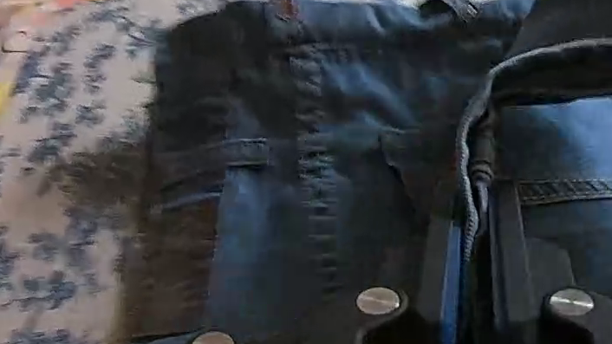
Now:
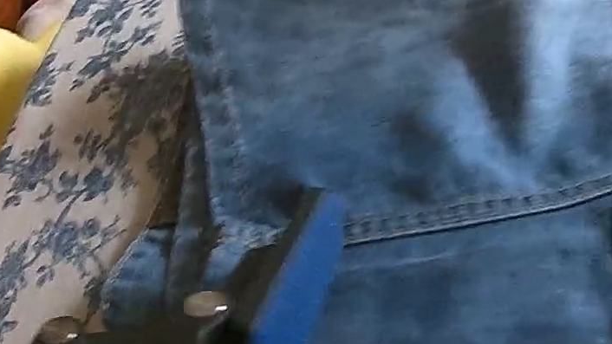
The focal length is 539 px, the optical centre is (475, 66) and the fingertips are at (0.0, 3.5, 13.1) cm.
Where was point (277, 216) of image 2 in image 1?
[266, 318]
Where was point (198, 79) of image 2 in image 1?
[160, 165]
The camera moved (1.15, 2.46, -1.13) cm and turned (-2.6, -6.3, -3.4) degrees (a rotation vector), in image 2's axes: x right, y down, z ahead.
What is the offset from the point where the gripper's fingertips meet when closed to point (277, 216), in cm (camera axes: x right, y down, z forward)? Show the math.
Same point in image 1: (266, 318)
Lens distortion: too large to triangulate
Depth by eye ≈ 17.9 cm
Right of the camera ≈ -7.1 cm
Down from the camera ≈ 5.4 cm
Offset = (right, down, depth) - fingertips = (-7.1, 5.4, 17.9) - (0.0, 3.5, 13.1) = (-7.1, 1.9, 4.8) cm
Between the fingers? no
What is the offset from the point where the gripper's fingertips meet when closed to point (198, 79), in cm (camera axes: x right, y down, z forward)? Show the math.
Same point in image 1: (160, 165)
Lens distortion: too large to triangulate
Depth by eye ≈ 22.5 cm
Right of the camera ≈ -12.8 cm
Down from the camera ≈ 0.6 cm
Offset = (right, down, depth) - fingertips = (-12.8, 0.6, 22.5) - (0.0, 3.5, 13.1) = (-12.8, -2.9, 9.4) cm
Between the fingers? no
